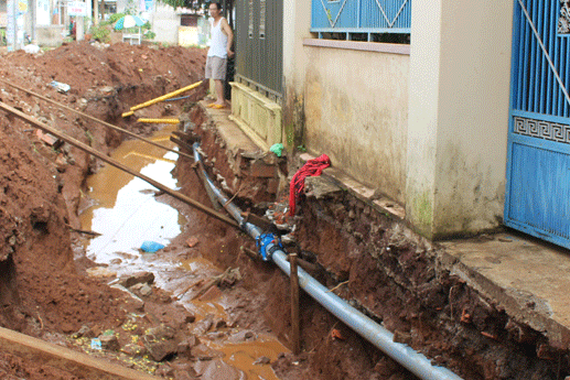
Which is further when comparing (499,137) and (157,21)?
(157,21)

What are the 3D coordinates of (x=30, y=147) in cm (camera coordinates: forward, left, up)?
(912, 314, 54)

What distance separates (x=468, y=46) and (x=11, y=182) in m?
4.79

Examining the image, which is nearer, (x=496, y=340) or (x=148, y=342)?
(x=496, y=340)

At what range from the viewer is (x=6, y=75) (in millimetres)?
11940

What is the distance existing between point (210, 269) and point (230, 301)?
1219mm

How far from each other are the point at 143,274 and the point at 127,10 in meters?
45.2

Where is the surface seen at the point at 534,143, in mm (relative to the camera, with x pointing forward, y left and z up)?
(4107, -1422, 264)

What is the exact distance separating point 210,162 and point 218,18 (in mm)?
3090

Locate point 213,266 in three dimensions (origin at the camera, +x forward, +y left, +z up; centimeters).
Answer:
(856, 83, -88)

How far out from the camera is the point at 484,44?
4184 millimetres

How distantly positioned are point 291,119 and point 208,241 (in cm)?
220

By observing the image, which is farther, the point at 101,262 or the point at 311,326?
the point at 101,262

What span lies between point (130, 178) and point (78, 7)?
25.7 meters

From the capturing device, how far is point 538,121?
4072mm

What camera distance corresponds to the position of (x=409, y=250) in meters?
4.56

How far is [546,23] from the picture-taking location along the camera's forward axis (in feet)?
12.9

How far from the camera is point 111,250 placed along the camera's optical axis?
358 inches

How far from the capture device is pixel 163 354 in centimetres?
554

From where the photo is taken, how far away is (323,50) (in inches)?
270

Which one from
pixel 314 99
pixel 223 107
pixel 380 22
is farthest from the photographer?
pixel 223 107

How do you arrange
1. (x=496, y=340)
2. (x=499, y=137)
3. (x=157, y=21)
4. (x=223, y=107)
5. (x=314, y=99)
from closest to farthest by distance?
1. (x=496, y=340)
2. (x=499, y=137)
3. (x=314, y=99)
4. (x=223, y=107)
5. (x=157, y=21)

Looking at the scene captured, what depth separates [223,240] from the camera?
8659 millimetres
